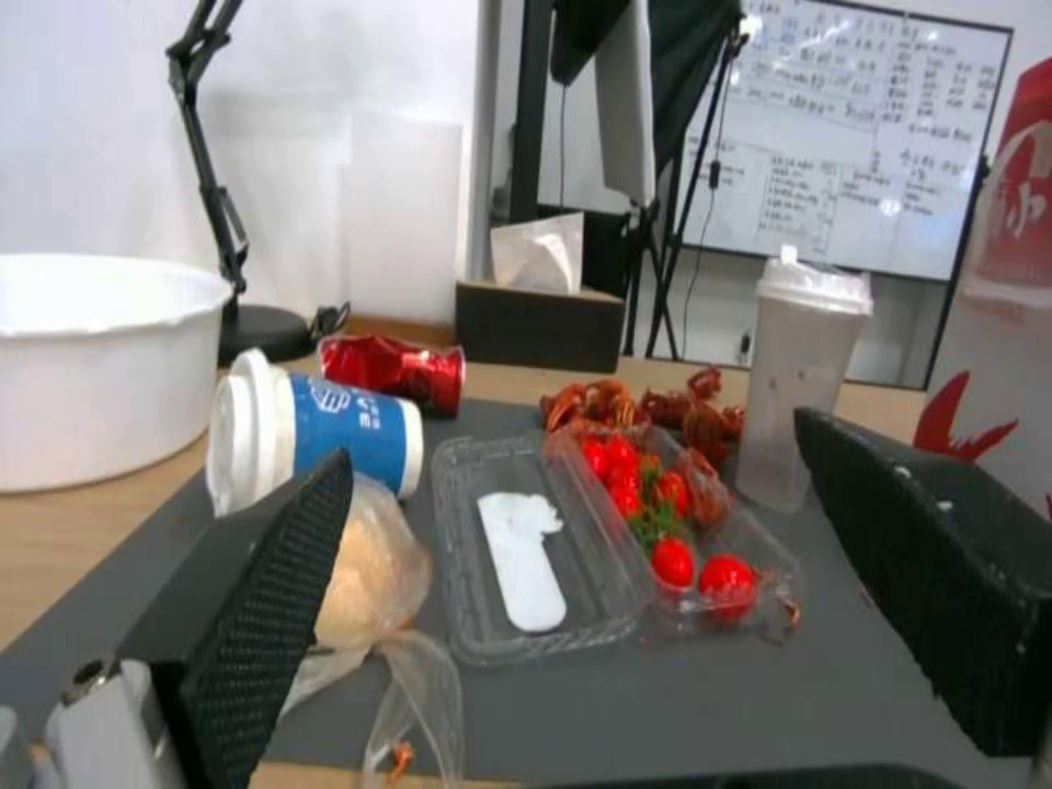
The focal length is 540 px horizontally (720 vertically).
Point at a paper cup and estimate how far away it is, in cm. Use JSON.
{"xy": [318, 432], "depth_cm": 32.7}
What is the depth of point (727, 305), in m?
2.82
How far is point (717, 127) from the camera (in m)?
2.40
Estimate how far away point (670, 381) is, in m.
0.76
